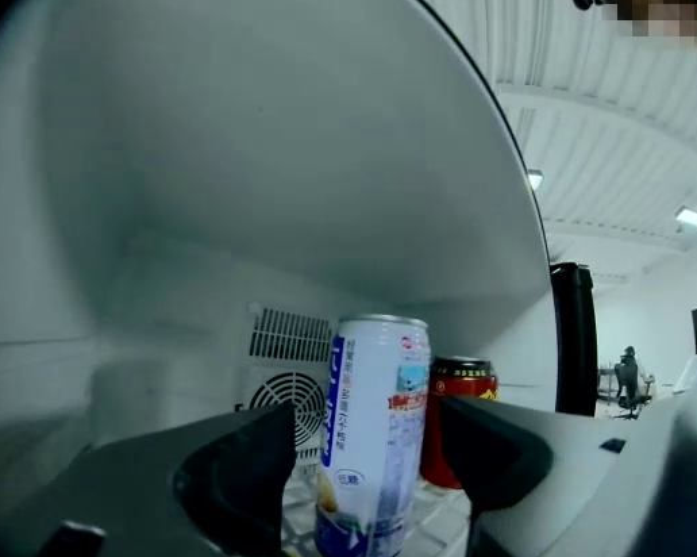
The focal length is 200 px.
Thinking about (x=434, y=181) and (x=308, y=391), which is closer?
(x=434, y=181)

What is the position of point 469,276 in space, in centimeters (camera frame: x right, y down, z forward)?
(12.6, -0.4, 19.3)

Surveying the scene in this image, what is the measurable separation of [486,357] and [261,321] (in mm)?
273

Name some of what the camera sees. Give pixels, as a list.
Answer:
- red can [438,440]

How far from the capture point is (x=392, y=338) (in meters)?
0.092

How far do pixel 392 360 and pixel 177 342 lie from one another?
202 mm

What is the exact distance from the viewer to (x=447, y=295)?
0.242 m

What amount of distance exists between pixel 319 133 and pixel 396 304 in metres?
0.261

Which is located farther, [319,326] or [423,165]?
[319,326]

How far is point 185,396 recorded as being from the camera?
5.99 inches

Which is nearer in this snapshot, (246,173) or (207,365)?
(246,173)

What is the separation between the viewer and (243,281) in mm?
215

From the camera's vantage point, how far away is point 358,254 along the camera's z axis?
0.626 feet

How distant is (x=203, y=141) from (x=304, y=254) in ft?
0.427

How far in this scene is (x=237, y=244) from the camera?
180 mm

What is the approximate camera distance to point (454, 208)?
118 millimetres

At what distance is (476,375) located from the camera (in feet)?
0.468

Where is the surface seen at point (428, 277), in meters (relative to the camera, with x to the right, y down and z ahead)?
(0.088, -0.002, 0.213)
